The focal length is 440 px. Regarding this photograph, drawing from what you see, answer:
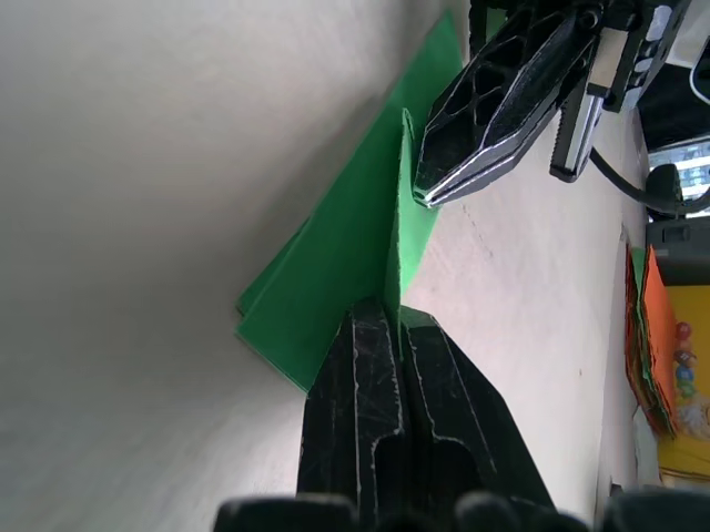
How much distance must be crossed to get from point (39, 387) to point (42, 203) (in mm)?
30

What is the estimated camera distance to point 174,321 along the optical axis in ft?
0.275

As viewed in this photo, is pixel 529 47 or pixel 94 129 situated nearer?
pixel 94 129

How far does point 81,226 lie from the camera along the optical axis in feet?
0.243

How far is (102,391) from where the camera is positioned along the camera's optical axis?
0.074m

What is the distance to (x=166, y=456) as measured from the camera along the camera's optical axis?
0.081 metres

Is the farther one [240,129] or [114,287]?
[240,129]

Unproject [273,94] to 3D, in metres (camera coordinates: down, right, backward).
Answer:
(-0.042, -0.020, -0.107)

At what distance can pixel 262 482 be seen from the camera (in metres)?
0.095

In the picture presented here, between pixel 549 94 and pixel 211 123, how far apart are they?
9.5 centimetres

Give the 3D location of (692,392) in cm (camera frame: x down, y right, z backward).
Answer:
(13.7, 35.6, -45.1)

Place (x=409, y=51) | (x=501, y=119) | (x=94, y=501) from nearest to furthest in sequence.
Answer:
1. (x=94, y=501)
2. (x=501, y=119)
3. (x=409, y=51)

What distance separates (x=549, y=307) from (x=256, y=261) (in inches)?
8.11

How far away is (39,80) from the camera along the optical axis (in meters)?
0.071

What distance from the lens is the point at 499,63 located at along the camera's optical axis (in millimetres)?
130

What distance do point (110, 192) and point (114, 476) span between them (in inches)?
1.96

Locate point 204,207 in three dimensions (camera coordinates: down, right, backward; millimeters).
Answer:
(-12, -31, -90)

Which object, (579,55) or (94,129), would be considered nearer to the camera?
(94,129)

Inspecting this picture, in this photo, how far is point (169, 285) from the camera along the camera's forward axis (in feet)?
0.274

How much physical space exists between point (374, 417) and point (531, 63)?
11.1cm

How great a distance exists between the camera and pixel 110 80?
3.13 inches

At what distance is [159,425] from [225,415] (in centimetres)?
1.4

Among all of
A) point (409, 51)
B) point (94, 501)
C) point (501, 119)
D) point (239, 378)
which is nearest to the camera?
point (94, 501)
